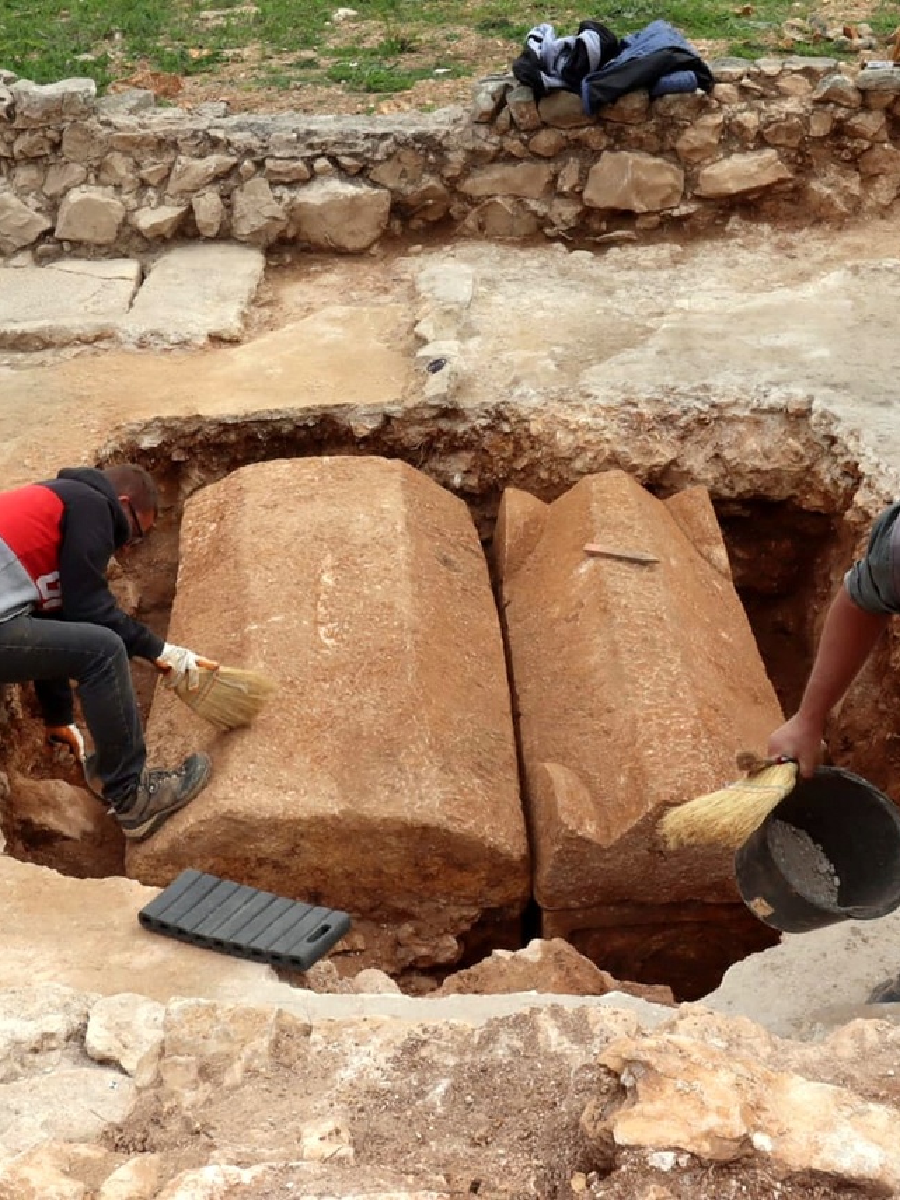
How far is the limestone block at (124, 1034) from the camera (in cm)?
313.9
